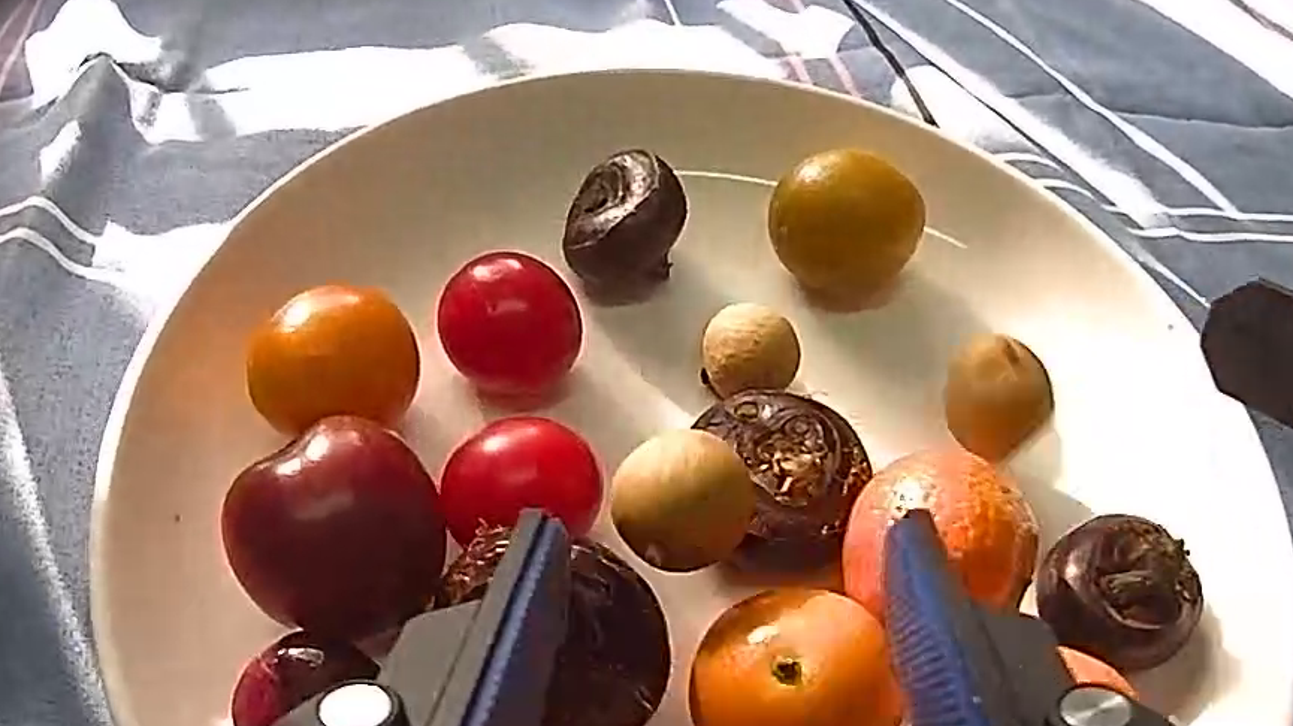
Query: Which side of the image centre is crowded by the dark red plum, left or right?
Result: left
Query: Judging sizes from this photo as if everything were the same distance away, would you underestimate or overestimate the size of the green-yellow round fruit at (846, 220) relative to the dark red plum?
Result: underestimate
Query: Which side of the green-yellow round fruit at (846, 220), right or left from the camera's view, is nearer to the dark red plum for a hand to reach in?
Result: left
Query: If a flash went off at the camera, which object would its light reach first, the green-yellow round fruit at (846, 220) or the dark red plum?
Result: the dark red plum
